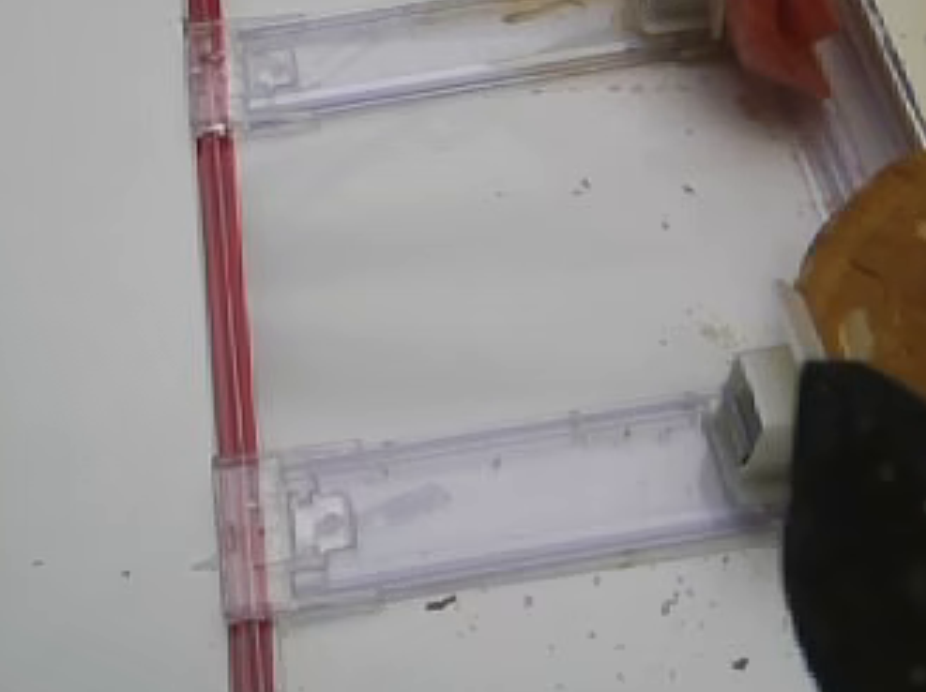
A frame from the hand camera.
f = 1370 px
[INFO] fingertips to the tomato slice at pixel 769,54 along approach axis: 24.0 cm.
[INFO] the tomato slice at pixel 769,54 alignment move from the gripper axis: 10.6 cm to the right, then 3.9 cm down.
